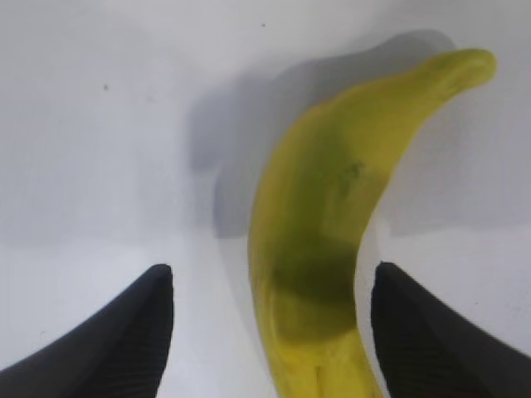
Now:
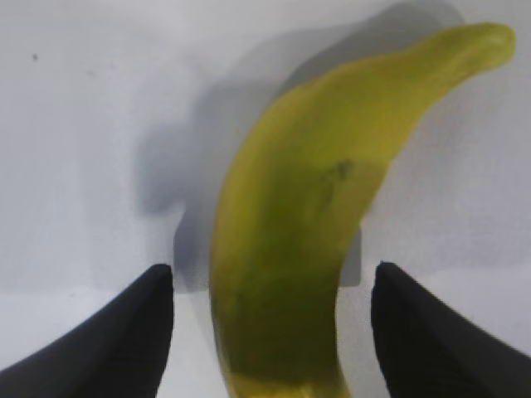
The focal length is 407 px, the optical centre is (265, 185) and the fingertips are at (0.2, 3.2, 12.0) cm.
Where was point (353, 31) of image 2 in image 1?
[364, 58]
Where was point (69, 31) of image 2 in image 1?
[132, 65]
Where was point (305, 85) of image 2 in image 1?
[324, 104]
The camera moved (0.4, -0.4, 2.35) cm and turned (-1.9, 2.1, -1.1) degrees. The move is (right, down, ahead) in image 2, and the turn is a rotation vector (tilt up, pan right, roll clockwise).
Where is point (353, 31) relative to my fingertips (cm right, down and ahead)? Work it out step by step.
In image 1: (364, 58)
Lens distortion: small
Without the rotation = (364, 58) rotated by (1.9, -2.1, 1.1) degrees = (352, 46)
Disparity in y = 46 - 31 = 15 px
Pixels from centre = 46 - 185 = -139 px
Depth = (focal length * move down - pixels from centre * move ahead) / disparity = (407 * (-0.4) - (-139) * 2.35) / 15 = (-162.8 - (-326.65)) / 15 = 163.85 / 15 = 10.9 cm
Right of the camera = (x - centre x) * depth / focal length = (353 - 265) * 10.9 / 407 = 2.4 cm
Down from the camera = (y - centre y) * depth / focal length = (31 - 185) * 10.9 / 407 = -4.1 cm
From the fingertips = (right, down, depth) - fingertips = (2.4, -4.1, 10.9) - (0.2, 3.2, 12.0) = (2.2, -7.3, -1.1) cm
Would closing now pinch that exact spot? no
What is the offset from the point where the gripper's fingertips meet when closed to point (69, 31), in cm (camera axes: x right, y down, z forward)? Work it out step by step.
In image 1: (132, 65)
Lens distortion: small
Without the rotation = (132, 65) rotated by (1.9, -2.1, 1.1) degrees = (116, 46)
Disparity in x = 116 - 69 = 47 px
Pixels from centre = 116 - 265 = -149 px
Depth = (focal length * move right - pixels from centre * move ahead) / disparity = (407 * 0.4 - (-149) * 2.35) / 47 = (162.8 - (-350.15)) / 47 = 512.95 / 47 = 10.9 cm
Right of the camera = (x - centre x) * depth / focal length = (69 - 265) * 10.9 / 407 = -5.2 cm
Down from the camera = (y - centre y) * depth / focal length = (31 - 185) * 10.9 / 407 = -4.1 cm
From the fingertips = (right, down, depth) - fingertips = (-5.2, -4.1, 10.9) - (0.2, 3.2, 12.0) = (-5.4, -7.3, -1.1) cm
Would closing now pinch that exact spot? no
